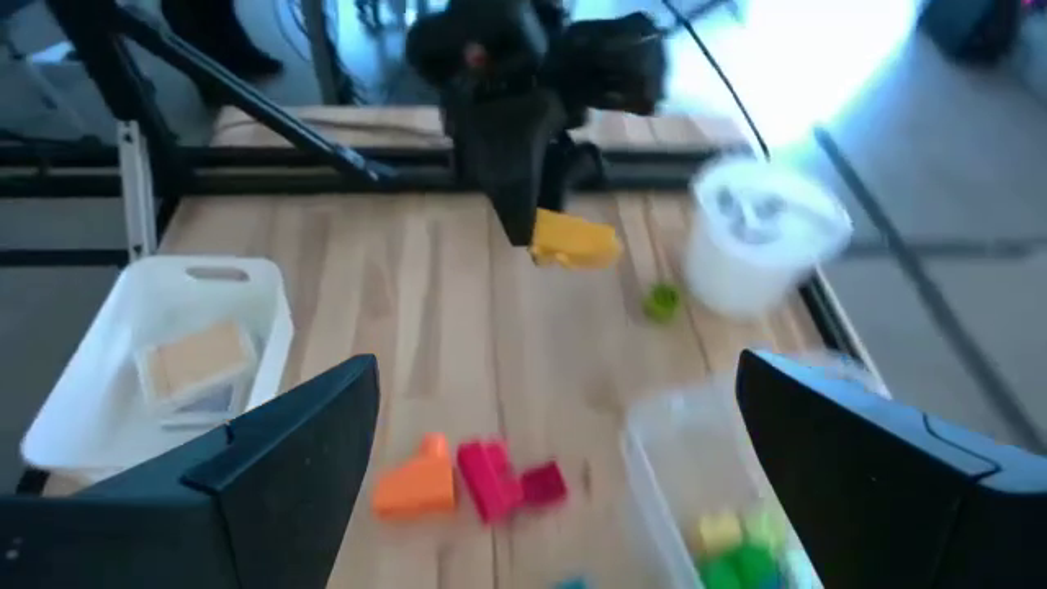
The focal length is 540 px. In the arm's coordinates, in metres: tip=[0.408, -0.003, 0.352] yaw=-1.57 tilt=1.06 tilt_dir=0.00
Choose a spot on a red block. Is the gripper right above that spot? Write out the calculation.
Red block: at (496, 491)
Where the gripper would land: below the image
Offset right in the image: about -0.028 m
Offset up in the image: about 0.098 m
Image right, in the arm's axes = (cos(yaw), sin(yaw)) = (cos(-1.57), sin(-1.57)) = (0.001, -1.000)
Image up, in the arm's axes = (-sin(yaw), cos(yaw)) = (1.000, 0.001)
Move = offset right * image right + offset up * image up = -0.028 * (0.001, -1.000) + 0.098 * (1.000, 0.001) = (0.098, 0.028) m
Goal = tip + move = (0.408, -0.003) + (0.098, 0.028) = (0.506, 0.025) m
Distance to move = sqrt(0.098^2 + 0.028^2) = 0.102 m
Lined up (within 0.02 m)? 0.102 >= 0.02, so no
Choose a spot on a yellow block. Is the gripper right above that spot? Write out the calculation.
Yellow block: at (576, 244)
Where the gripper would land: below the image
Offset right in the image: about 0.022 m
Offset up in the image: about 0.170 m
Image right, in the arm's axes = (cos(yaw), sin(yaw)) = (cos(-1.57), sin(-1.57)) = (0.001, -1.000)
Image up, in the arm's axes = (-sin(yaw), cos(yaw)) = (1.000, 0.001)
Move = offset right * image right + offset up * image up = 0.022 * (0.001, -1.000) + 0.170 * (1.000, 0.001) = (0.170, -0.022) m
Goal = tip + move = (0.408, -0.003) + (0.170, -0.022) = (0.578, -0.025) m
Distance to move = sqrt(0.170^2 + (-0.022)^2) = 0.171 m
Lined up (within 0.02 m)? 0.171 >= 0.02, so no
